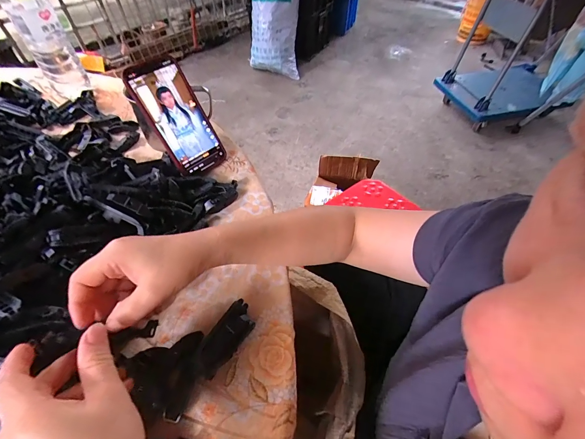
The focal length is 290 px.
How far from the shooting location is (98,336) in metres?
0.21

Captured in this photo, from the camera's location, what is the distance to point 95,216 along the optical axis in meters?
0.33

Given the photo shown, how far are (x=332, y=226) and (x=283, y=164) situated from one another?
1.20 meters

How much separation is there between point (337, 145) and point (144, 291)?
1.57m

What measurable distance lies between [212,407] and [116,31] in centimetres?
209.8

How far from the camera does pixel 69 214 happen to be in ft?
0.98

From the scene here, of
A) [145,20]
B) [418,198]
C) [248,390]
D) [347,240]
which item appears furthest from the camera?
[145,20]

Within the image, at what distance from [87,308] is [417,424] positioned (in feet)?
1.04

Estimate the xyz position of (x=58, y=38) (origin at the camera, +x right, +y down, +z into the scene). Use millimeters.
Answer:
(-396, -307, 496)

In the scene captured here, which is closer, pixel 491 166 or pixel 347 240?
pixel 347 240

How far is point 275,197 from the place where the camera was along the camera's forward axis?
1.41 m

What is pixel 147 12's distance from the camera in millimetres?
1672

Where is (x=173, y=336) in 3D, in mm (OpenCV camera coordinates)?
(-123, 121, 303)

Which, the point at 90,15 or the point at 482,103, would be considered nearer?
the point at 90,15

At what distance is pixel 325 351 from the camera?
70.3 centimetres

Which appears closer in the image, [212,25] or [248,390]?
[248,390]

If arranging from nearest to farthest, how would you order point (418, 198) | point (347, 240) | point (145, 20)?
point (347, 240), point (418, 198), point (145, 20)

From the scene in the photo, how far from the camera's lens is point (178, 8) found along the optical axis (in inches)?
65.96

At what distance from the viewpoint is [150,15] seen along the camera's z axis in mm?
1689

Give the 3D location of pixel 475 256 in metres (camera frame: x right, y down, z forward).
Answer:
(0.162, 0.033, 0.260)

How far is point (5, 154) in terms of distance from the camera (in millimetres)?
419

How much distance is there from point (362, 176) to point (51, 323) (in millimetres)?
1187

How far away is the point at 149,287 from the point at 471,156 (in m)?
1.94
